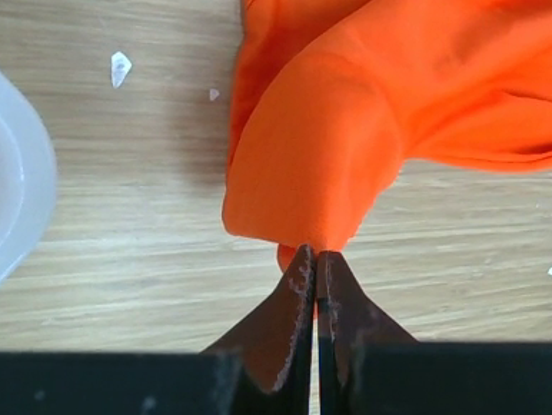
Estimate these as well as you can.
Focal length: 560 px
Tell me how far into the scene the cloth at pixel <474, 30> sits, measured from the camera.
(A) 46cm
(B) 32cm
(B) 32cm
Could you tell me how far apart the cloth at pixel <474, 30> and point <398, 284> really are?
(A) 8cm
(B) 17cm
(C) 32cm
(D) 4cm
(B) 17cm
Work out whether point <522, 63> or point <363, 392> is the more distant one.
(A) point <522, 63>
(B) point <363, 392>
(A) point <522, 63>
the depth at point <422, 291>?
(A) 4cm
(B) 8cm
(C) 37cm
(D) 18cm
(C) 37cm
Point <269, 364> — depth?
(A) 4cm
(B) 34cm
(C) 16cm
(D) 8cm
(D) 8cm
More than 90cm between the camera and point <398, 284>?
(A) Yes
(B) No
(B) No
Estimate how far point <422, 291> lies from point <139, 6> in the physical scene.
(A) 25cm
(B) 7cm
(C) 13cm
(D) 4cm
(A) 25cm
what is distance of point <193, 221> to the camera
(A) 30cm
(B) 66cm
(A) 30cm
